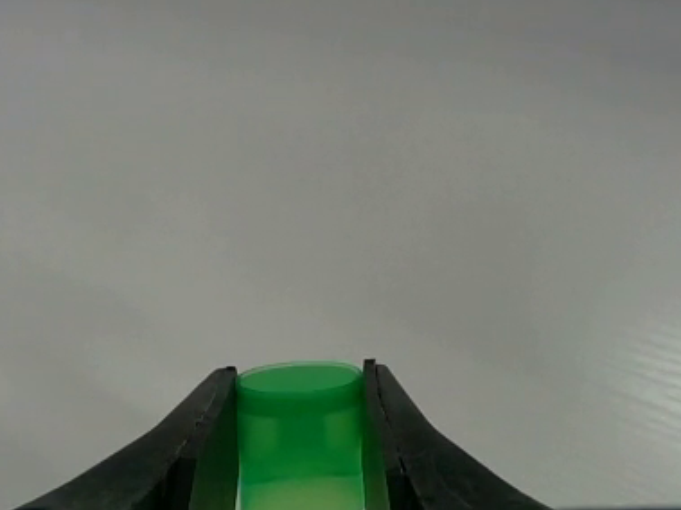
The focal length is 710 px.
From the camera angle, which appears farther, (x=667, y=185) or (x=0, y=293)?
(x=0, y=293)

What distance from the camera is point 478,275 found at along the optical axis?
0.37m

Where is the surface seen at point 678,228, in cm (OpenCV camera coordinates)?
(16.6, -1.3, 35.2)

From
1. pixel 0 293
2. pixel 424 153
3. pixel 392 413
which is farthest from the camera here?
pixel 0 293

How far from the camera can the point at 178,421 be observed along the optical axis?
110 millimetres

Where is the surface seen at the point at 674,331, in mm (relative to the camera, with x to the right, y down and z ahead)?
(158, 36, 337)

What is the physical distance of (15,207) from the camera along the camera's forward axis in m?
0.47

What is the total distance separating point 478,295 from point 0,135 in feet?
1.16

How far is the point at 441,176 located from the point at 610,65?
0.355ft

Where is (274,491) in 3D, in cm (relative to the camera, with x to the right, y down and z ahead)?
(-1.3, 4.5, 13.1)

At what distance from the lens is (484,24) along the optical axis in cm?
42.2

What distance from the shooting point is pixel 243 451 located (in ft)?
0.44

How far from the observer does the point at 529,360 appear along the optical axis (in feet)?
1.15

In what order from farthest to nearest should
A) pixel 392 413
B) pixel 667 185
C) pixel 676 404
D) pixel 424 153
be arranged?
pixel 424 153 > pixel 667 185 > pixel 676 404 > pixel 392 413

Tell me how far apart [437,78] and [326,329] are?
0.16m

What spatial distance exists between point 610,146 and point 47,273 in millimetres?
343

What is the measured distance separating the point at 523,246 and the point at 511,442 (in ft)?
0.33

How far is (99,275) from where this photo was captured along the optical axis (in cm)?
43.7

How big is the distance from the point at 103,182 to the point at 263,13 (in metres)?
0.15

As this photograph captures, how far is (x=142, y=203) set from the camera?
1.464 ft

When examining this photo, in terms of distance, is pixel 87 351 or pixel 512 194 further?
pixel 87 351

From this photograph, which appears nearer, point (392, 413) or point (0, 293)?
point (392, 413)

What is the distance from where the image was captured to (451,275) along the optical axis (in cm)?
37.6
